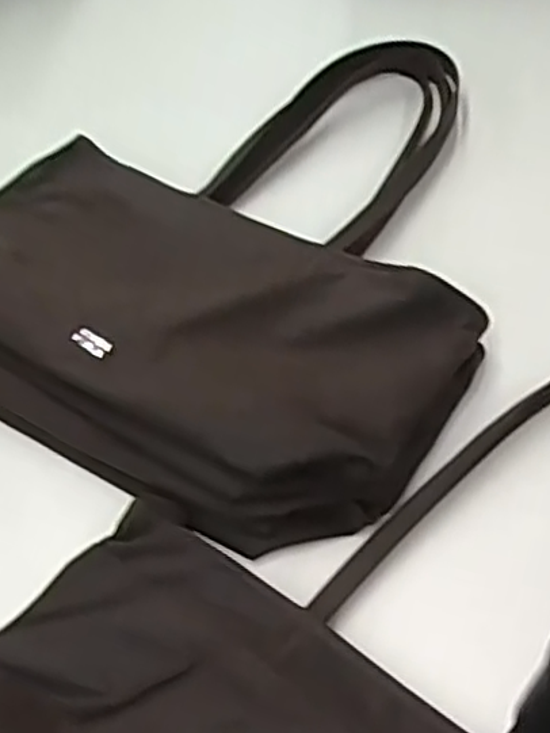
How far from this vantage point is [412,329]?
1.918ft

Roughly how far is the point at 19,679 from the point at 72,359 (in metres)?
0.211

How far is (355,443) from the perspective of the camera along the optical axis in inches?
20.37

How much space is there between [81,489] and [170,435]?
9.1 centimetres

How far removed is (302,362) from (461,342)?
11.1 centimetres

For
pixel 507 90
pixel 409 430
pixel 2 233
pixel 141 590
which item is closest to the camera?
pixel 141 590

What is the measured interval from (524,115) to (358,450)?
1.418ft

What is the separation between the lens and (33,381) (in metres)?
0.582

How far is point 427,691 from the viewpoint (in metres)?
0.539

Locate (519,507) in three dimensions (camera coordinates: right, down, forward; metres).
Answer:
(0.168, 0.098, 0.579)

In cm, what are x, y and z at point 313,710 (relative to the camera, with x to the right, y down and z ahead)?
(2.1, 18.8, 44.6)

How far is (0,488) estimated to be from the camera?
0.578 metres

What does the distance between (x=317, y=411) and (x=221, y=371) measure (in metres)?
0.072

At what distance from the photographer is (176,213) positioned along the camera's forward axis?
701 mm

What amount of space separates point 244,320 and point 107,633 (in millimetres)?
235

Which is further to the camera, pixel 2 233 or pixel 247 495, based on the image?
pixel 2 233

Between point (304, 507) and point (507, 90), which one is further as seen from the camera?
point (507, 90)

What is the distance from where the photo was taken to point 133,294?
2.045 feet

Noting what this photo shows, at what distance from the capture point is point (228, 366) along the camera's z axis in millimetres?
567

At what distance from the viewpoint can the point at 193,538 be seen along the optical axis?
524 millimetres

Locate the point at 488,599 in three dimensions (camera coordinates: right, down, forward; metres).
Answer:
(0.144, 0.159, 0.563)

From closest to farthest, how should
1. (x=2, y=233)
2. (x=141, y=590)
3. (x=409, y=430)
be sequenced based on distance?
1. (x=141, y=590)
2. (x=409, y=430)
3. (x=2, y=233)
